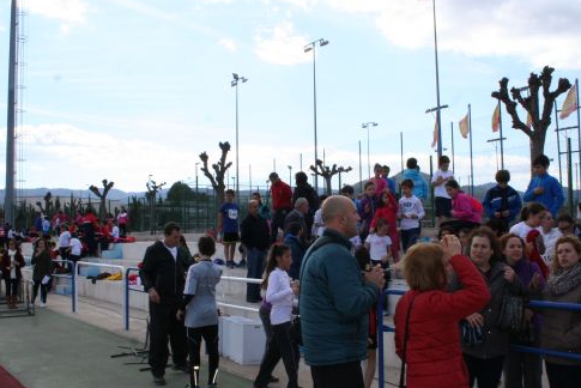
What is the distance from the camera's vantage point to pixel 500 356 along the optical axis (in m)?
5.12

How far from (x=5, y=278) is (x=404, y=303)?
16716 millimetres

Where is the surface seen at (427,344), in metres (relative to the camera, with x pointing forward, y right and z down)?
(3.53, 0.76, 0.84)

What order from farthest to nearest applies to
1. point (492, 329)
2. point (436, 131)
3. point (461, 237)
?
point (436, 131) → point (461, 237) → point (492, 329)

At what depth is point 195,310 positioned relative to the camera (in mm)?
7185

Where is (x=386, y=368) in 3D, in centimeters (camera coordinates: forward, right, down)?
(809, 123, 223)

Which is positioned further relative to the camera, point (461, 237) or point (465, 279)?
point (461, 237)

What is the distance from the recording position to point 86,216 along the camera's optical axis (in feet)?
79.6

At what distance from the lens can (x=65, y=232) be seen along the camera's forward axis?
21574mm

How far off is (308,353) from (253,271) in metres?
8.46

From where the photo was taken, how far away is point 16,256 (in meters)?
17.6

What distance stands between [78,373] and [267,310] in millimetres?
3248

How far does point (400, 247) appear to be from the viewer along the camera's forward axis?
1344 centimetres

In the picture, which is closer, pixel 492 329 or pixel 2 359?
pixel 492 329

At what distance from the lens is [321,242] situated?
380cm

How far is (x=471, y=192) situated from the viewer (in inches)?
935

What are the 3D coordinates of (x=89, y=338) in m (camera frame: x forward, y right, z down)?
(11.23, -3.55, 2.55)

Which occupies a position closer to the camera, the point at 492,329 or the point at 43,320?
the point at 492,329

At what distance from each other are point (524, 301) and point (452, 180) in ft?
16.3

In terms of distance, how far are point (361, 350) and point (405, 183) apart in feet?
27.1

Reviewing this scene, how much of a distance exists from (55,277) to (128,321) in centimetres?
920

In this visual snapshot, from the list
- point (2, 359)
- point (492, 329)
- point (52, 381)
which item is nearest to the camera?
point (492, 329)

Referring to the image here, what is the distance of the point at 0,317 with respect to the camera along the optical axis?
1466cm
